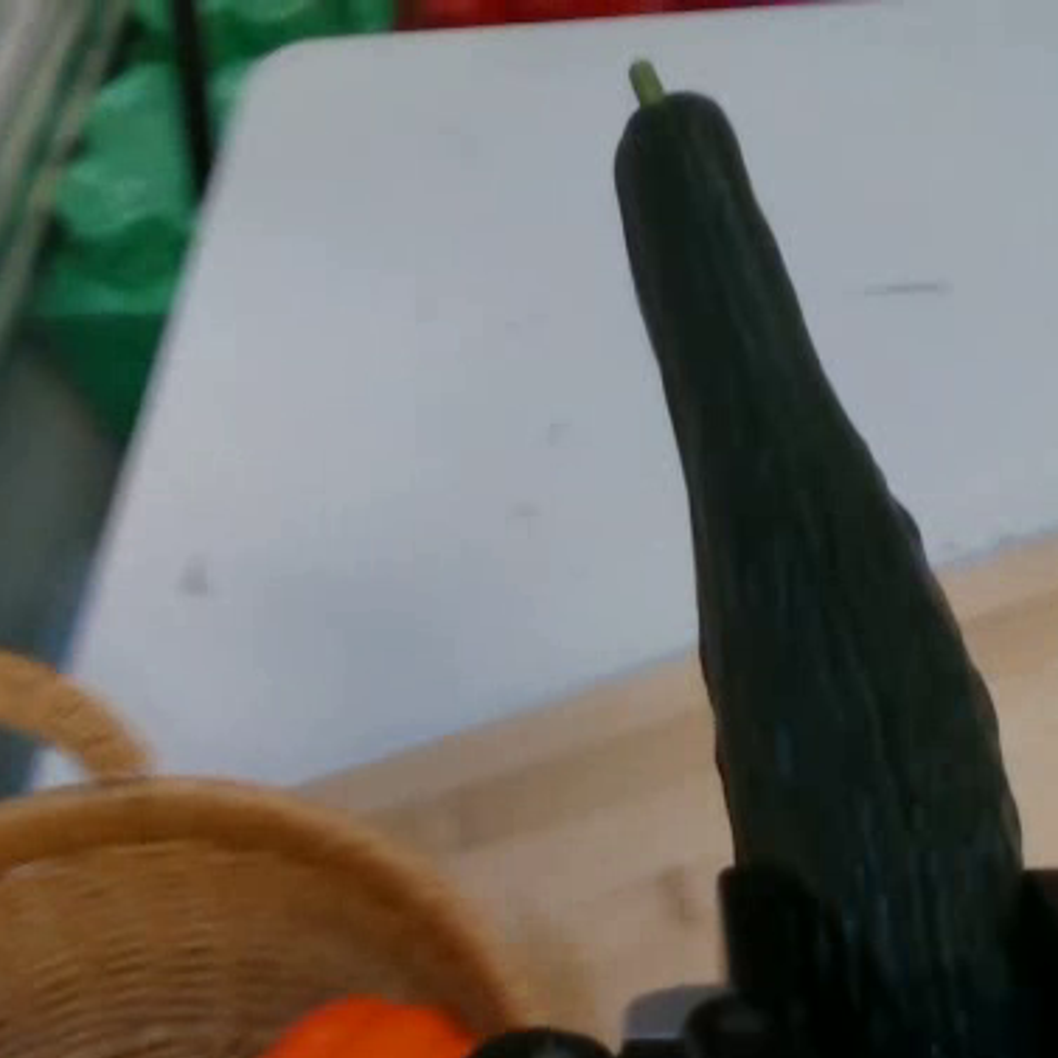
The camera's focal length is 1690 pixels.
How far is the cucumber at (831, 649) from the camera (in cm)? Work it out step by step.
Real span ≈ 2.7 cm
Edges: (706, 675), (954, 625)
Span in pixels = √((954 − 706)² + (675 − 625)²) = 253 px
Distance from the camera = focal length × real span / span in pixels = 1690 × 2.7 / 253 = 18.0 cm
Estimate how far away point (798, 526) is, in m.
0.188
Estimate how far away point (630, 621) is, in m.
0.574
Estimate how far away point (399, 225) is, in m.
0.703
